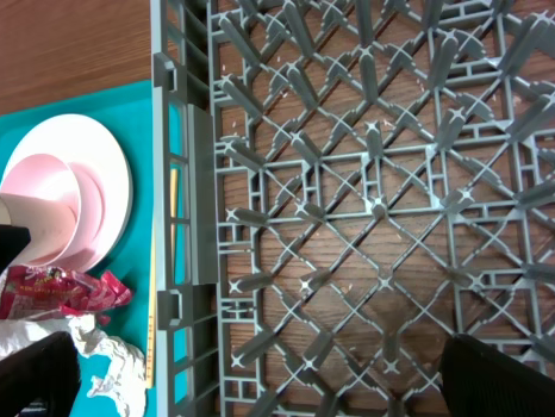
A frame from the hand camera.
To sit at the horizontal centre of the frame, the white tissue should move right.
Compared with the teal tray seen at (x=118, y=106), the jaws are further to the right in the image.
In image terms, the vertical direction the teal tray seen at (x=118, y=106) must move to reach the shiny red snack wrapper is down.
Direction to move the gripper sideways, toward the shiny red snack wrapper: left.
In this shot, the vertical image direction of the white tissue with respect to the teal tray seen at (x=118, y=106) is down.
